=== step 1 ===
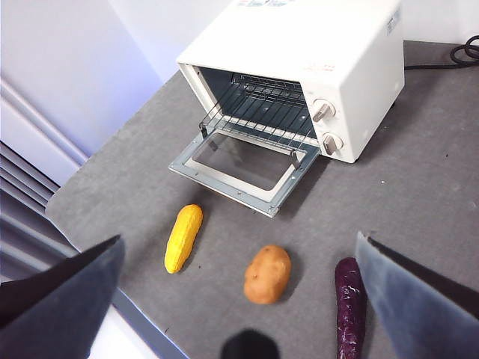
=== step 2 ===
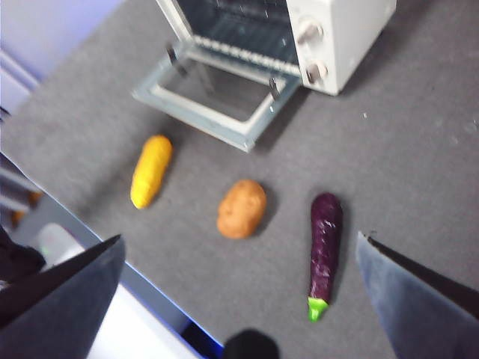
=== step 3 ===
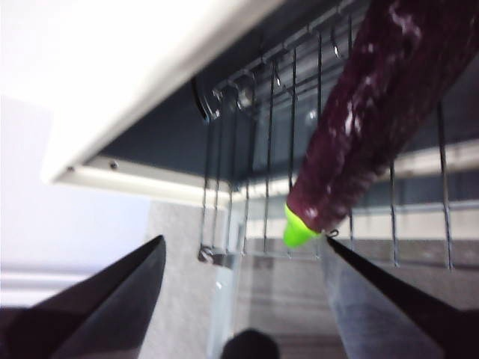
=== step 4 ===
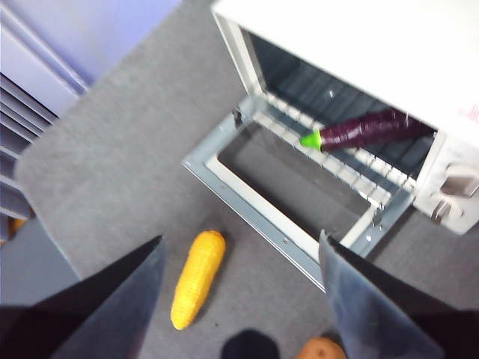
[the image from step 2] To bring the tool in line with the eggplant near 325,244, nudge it right.
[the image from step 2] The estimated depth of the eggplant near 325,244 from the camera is 0.437 m.
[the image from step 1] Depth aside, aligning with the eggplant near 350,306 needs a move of 0.138 m right and 0.244 m down.
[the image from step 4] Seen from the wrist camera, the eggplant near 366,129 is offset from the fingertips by 0.140 m right.
